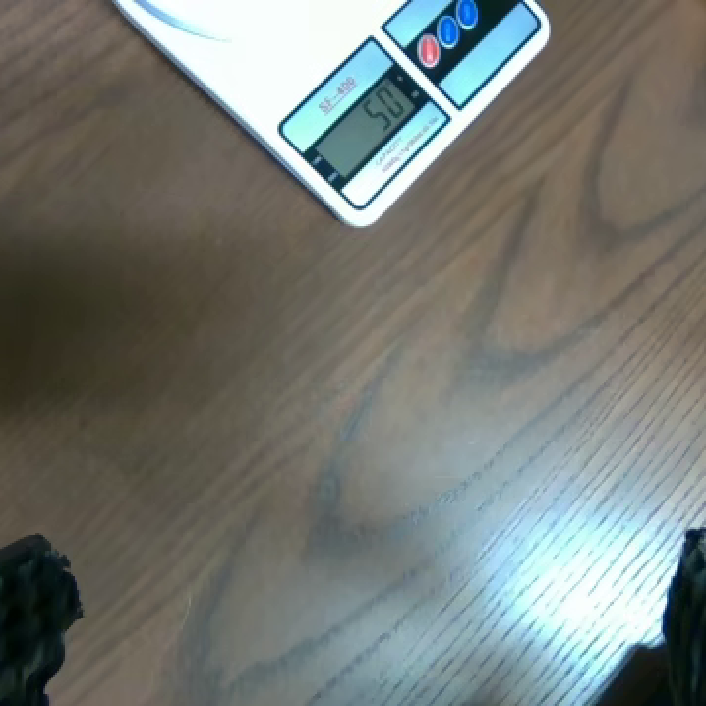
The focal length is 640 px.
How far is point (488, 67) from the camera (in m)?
0.320
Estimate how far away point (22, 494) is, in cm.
28.4
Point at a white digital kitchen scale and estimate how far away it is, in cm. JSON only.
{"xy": [356, 79], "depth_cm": 30.6}
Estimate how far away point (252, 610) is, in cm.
29.2
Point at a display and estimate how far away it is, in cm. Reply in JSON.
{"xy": [382, 111], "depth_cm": 30.7}
